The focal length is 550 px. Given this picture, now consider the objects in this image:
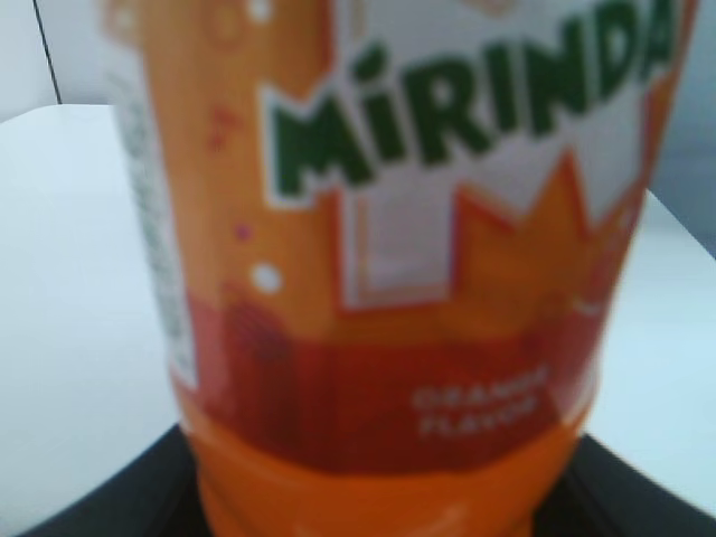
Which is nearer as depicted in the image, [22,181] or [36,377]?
[36,377]

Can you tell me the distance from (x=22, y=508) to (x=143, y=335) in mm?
97

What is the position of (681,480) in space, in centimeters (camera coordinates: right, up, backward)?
(12.5, -8.9, -21.5)

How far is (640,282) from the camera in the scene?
13.09 inches

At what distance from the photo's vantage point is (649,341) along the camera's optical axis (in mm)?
285

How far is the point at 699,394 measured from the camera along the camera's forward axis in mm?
258

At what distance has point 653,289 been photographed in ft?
1.078

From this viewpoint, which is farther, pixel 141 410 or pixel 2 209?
pixel 2 209

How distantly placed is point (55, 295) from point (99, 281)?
0.076 ft

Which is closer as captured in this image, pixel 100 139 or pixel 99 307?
pixel 99 307

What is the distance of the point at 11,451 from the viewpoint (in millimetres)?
220

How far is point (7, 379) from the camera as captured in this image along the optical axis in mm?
251

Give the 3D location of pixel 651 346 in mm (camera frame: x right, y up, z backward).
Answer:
(148, -48, -283)

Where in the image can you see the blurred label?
(448,224)

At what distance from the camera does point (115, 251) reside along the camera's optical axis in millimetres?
341

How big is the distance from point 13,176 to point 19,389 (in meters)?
0.219

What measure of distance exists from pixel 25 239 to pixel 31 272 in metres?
0.036

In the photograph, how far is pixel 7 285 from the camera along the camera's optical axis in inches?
11.93
